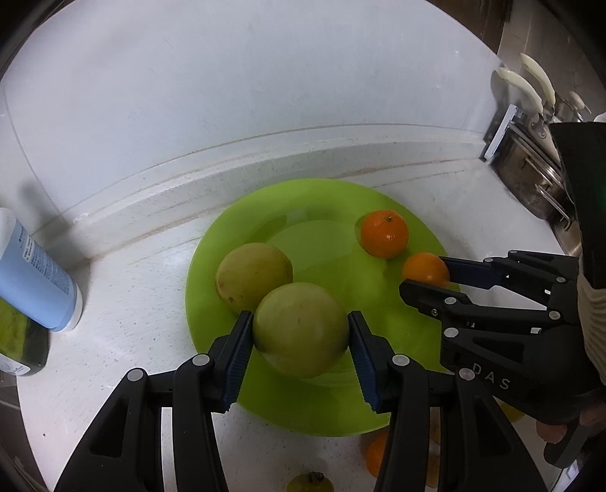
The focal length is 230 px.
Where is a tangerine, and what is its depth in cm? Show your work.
Position in the image: (383, 234)
Opposite edges: (377, 210), (389, 259)
Apparent span = √((389 - 377)² + (259 - 210)²) = 50 px
True span ≈ 4.1 cm
Depth = focal length · true span / apparent span = 230 · 4.1 / 50 = 18.9 cm
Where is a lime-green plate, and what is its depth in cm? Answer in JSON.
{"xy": [326, 242], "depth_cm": 20.2}
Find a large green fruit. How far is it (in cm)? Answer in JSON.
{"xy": [300, 329], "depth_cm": 9.0}
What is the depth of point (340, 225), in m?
0.214
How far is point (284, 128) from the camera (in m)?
0.200
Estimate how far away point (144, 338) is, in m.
0.147
